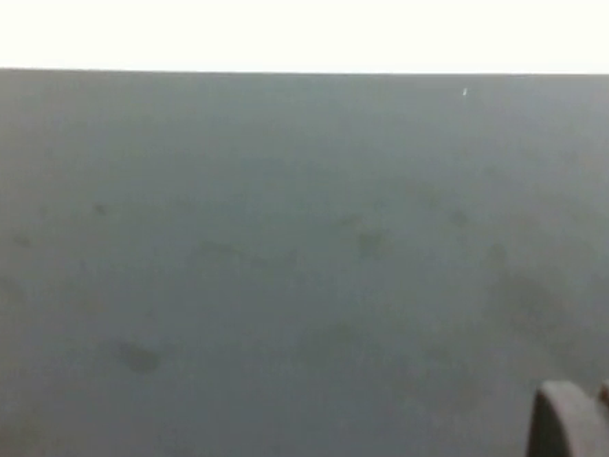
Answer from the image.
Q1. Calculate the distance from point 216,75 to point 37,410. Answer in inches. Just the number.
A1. 10.3

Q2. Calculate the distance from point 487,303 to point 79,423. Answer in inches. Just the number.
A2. 6.9

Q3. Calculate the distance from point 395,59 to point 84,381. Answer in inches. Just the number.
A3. 12.8

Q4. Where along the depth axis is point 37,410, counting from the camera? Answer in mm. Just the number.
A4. 274

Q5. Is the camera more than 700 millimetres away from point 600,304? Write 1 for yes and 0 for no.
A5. 0

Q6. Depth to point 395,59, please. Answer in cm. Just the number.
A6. 53.5

